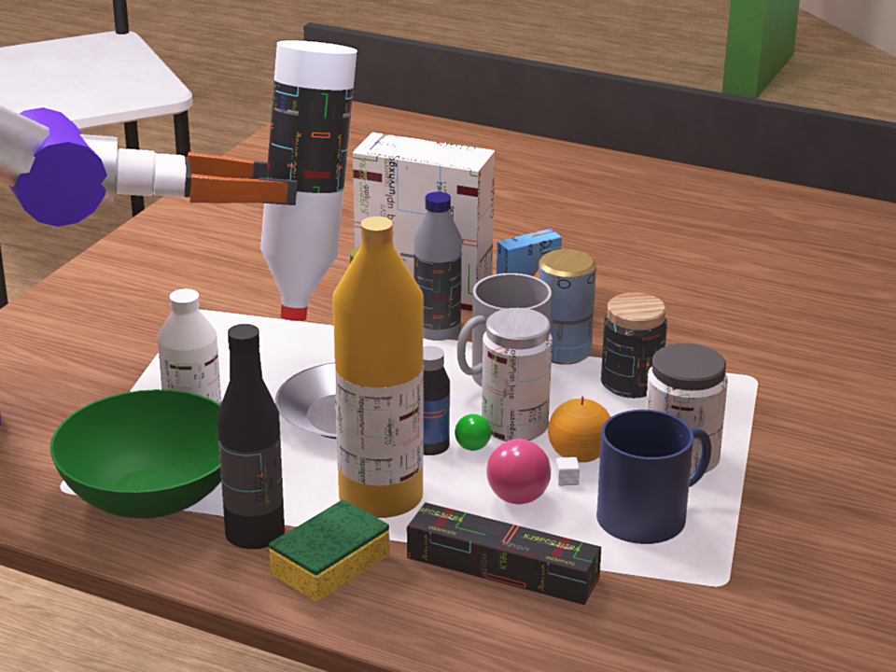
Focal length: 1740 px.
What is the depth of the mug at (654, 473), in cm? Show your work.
True size ~ 13.4 cm
Endpoints: (650, 543), (658, 411)
Size in pixels = sqrt((658 - 650)**2 + (543 - 411)**2) = 132 px
Depth = focal length * true size / size in pixels = 1740 * 13.4 / 132 = 176.6 cm
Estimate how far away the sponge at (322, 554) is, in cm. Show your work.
True size ~ 11.2 cm
Endpoints: (281, 580), (380, 520)
Size in pixels = sqrt((380 - 281)**2 + (580 - 520)**2) = 116 px
Depth = focal length * true size / size in pixels = 1740 * 11.2 / 116 = 168.0 cm
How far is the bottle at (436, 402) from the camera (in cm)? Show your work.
True size ~ 12.0 cm
Endpoints: (436, 346), (437, 453)
Size in pixels = sqrt((437 - 436)**2 + (453 - 346)**2) = 107 px
Depth = focal length * true size / size in pixels = 1740 * 12.0 / 107 = 195.1 cm
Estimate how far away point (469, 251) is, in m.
2.110
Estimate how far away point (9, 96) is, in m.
3.274
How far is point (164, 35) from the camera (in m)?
4.892
